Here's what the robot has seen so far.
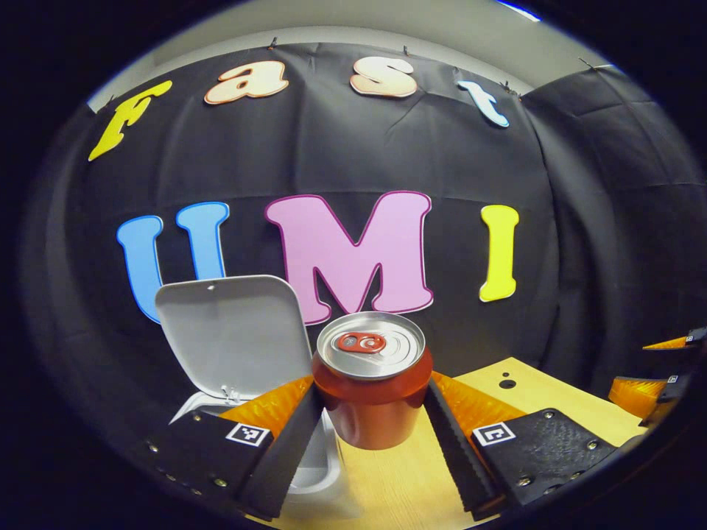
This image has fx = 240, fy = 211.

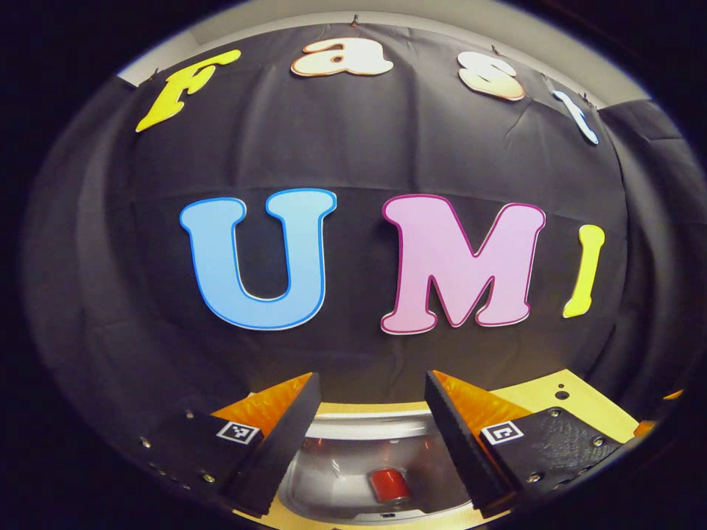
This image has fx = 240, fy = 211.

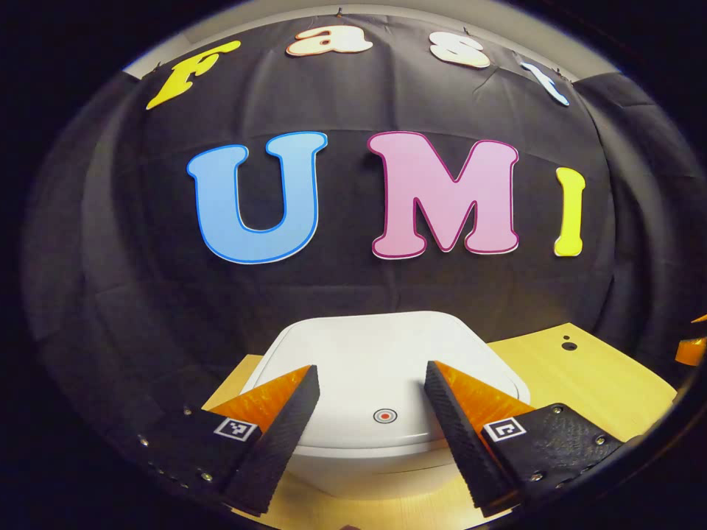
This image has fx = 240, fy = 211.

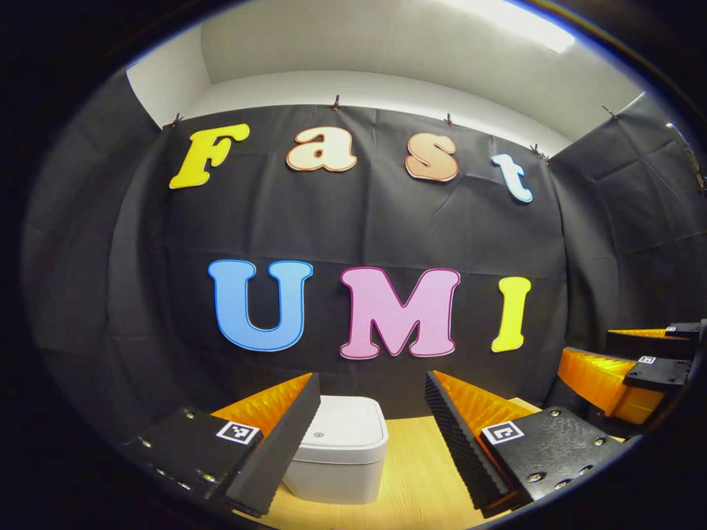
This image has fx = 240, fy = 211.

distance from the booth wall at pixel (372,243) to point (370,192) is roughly 7 inches
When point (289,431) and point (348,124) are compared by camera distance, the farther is point (348,124).
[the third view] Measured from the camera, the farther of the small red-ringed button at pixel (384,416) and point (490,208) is point (490,208).
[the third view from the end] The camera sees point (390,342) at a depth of 19 inches.
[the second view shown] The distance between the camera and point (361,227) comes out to 17 inches.
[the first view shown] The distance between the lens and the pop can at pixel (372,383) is 4 inches.
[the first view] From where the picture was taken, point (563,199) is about 21 inches away.
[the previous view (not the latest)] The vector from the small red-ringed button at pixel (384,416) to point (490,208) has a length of 21 inches.
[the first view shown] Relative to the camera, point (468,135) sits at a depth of 20 inches.
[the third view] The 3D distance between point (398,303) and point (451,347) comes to 14 inches.
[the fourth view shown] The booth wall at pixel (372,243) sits 28 inches from the camera.
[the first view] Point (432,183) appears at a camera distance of 20 inches.
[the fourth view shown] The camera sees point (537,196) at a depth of 27 inches.
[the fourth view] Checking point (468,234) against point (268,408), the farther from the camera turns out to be point (468,234).
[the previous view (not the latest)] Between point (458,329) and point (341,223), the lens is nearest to point (458,329).
